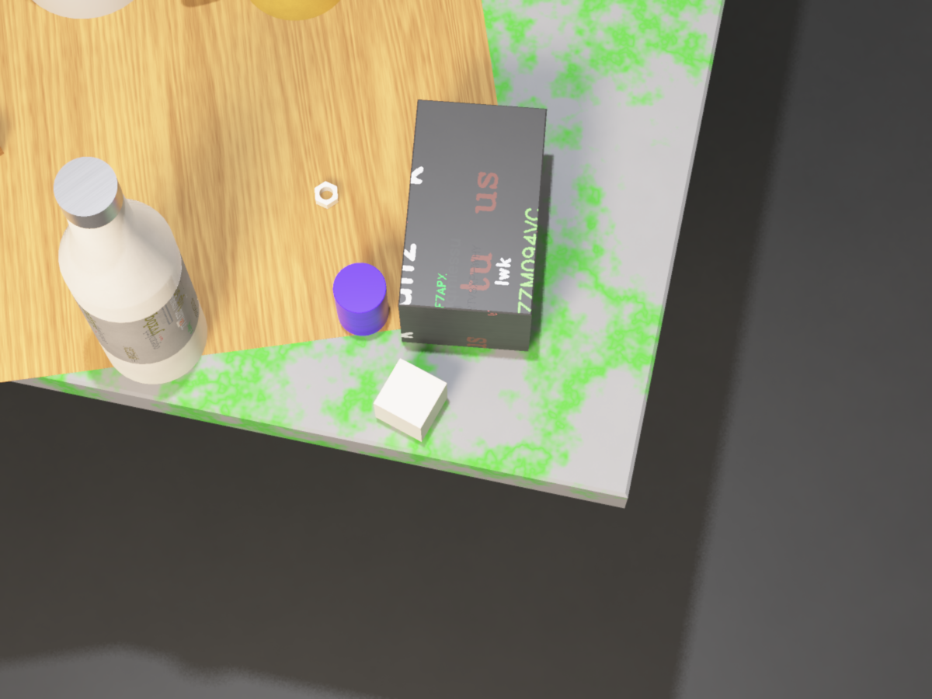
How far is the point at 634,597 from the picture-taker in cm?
181.6

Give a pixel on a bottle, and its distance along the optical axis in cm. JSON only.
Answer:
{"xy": [127, 276], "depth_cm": 105.5}

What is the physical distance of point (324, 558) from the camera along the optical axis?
182.6 cm

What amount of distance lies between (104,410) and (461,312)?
78.6cm

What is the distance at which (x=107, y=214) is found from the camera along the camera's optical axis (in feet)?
3.268

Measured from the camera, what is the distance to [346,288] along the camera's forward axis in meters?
1.176

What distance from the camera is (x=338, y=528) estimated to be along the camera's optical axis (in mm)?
1834

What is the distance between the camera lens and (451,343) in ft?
3.957

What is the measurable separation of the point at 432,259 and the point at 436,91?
14.7 centimetres

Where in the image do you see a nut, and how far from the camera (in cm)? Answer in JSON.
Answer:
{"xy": [326, 188], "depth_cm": 123.5}

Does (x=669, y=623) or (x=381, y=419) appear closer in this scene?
(x=381, y=419)

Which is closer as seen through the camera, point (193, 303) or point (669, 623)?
point (193, 303)

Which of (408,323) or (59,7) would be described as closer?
(408,323)

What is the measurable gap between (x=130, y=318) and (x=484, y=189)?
0.211 metres

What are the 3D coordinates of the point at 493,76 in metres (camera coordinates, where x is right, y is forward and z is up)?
(0.016, 1.260, 0.163)

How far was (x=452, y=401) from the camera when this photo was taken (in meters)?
1.201

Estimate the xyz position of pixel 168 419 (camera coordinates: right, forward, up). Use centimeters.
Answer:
(-26.2, 186.3, -6.2)

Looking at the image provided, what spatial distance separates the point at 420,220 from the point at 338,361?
0.339ft

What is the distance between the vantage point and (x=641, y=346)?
121.1 cm
